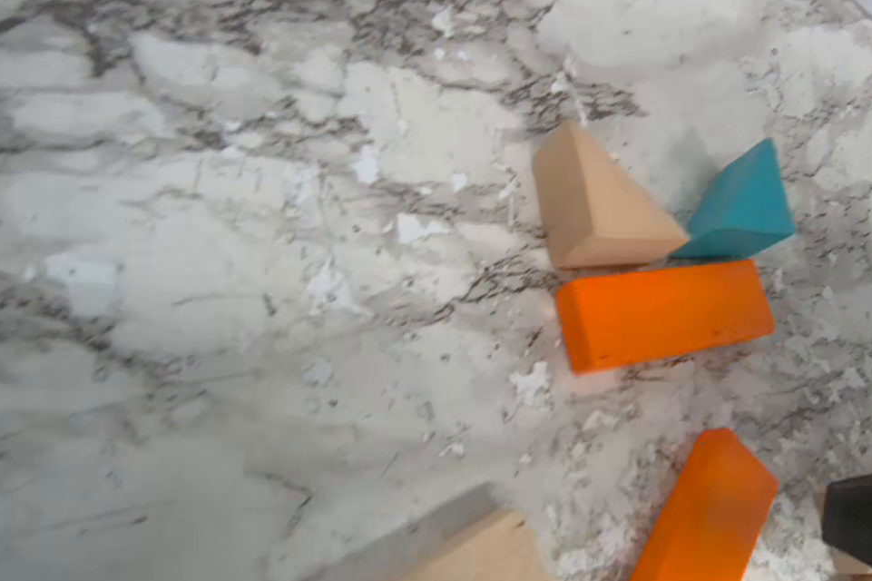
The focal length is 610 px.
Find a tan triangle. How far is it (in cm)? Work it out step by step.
Position in the image: (610, 227)
Edges: (533, 159), (636, 264)
Size in the image = sqrt((636 - 533)^2 + (264 - 159)^2) = 147 px
True size ≈ 5.0 cm
Distance = focal length * true size / size in the image = 610 * 5.0 / 147 = 20.7 cm
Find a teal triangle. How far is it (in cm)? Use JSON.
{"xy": [743, 219], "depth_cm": 22.5}
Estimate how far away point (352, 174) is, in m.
0.192
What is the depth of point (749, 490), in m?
0.208
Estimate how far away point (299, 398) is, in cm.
16.7
